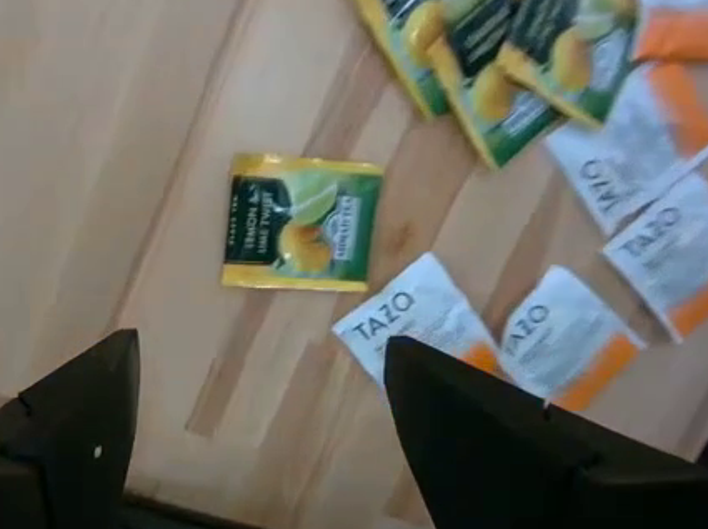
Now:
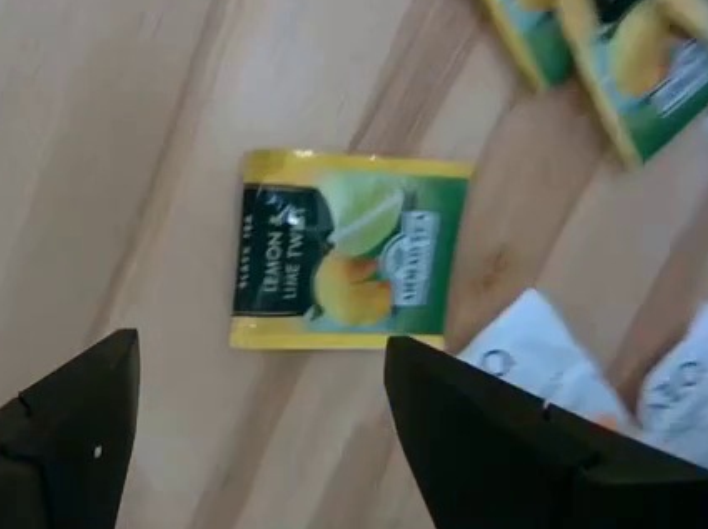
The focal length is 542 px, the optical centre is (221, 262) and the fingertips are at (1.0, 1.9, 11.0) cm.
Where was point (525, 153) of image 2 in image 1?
[420, 160]
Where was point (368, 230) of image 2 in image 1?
[315, 208]
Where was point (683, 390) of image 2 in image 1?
[534, 325]
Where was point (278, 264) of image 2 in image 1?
[255, 229]
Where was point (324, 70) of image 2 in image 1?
[285, 103]
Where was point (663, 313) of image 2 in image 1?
[521, 271]
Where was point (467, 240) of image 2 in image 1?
[382, 217]
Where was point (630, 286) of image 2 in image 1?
[496, 252]
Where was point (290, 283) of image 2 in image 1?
[262, 242]
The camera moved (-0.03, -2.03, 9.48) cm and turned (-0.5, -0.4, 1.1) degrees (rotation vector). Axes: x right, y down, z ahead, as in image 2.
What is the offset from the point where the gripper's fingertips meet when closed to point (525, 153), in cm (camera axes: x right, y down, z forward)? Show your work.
Match in image 1: (420, 160)
Lens distortion: small
Corrected for the turn = (420, 160) rotated by (0.5, 0.4, -1.1) degrees = (423, 151)
Disparity in x = 423 - 525 = -102 px
Pixels from centre = 423 - 221 = 202 px
Depth = (focal length · move right - pixels from centre · move ahead) / disparity = (542 · (-0.03) - 202 · 9.48) / (-102) = (-16.26 - 1914.96) / (-102) = -1931.22 / (-102) = 18.9 cm
Right of the camera = (x - centre x) · depth / focal length = (525 - 221) · 18.9 / 542 = 10.6 cm
Down from the camera = (y - centre y) · depth / focal length = (153 - 262) · 18.9 / 542 = -3.8 cm
From the fingertips = (right, down, depth) - fingertips = (10.6, -3.8, 18.9) - (1.0, 1.9, 11.0) = (9.6, -5.7, 7.9) cm
Would closing now pinch that exact spot? no
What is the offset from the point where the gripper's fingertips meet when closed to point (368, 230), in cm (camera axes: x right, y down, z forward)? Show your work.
Match in image 1: (315, 208)
Lens distortion: small
Corrected for the turn = (315, 208) rotated by (0.5, 0.4, -1.1) degrees = (318, 201)
Disparity in x = 318 - 368 = -50 px
Pixels from centre = 318 - 221 = 97 px
Depth = (focal length · move right - pixels from centre · move ahead) / disparity = (542 · (-0.03) - 97 · 9.48) / (-50) = (-16.26 - 919.56) / (-50) = -935.82 / (-50) = 18.7 cm
Right of the camera = (x - centre x) · depth / focal length = (368 - 221) · 18.7 / 542 = 5.1 cm
Down from the camera = (y - centre y) · depth / focal length = (230 - 262) · 18.7 / 542 = -1.1 cm
From the fingertips = (right, down, depth) - fingertips = (5.1, -1.1, 18.7) - (1.0, 1.9, 11.0) = (4.1, -3.0, 7.7) cm
Would closing now pinch that exact spot? no
